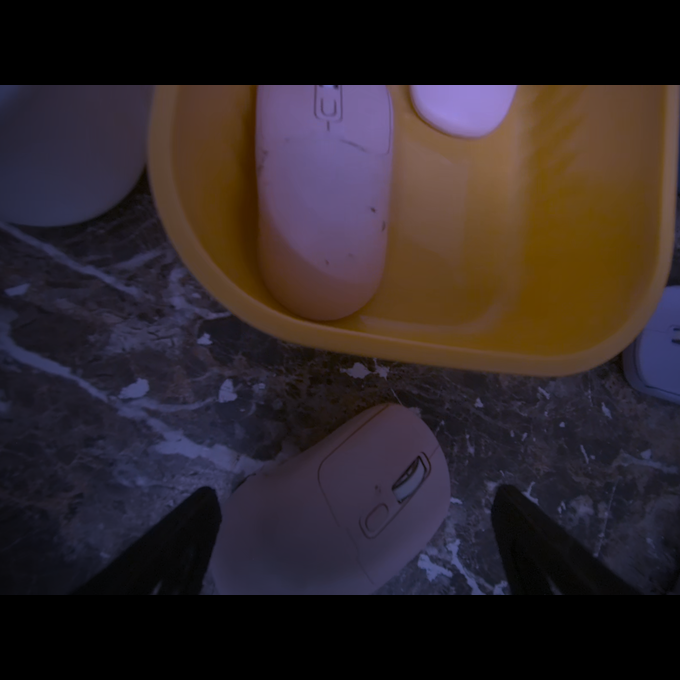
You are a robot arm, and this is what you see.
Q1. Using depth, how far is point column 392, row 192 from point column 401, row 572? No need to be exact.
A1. 18 centimetres

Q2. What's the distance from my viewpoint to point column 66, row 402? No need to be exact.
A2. 13 centimetres

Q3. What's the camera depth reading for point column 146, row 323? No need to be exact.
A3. 14 centimetres

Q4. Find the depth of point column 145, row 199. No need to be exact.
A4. 14 centimetres

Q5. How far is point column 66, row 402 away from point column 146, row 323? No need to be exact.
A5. 4 centimetres

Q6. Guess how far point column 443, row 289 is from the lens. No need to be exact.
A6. 15 centimetres

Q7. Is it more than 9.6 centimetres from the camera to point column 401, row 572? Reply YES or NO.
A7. YES

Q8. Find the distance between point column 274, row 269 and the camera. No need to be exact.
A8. 12 centimetres

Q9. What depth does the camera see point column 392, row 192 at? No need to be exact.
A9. 15 centimetres

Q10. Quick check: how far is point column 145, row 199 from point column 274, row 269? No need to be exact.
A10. 8 centimetres

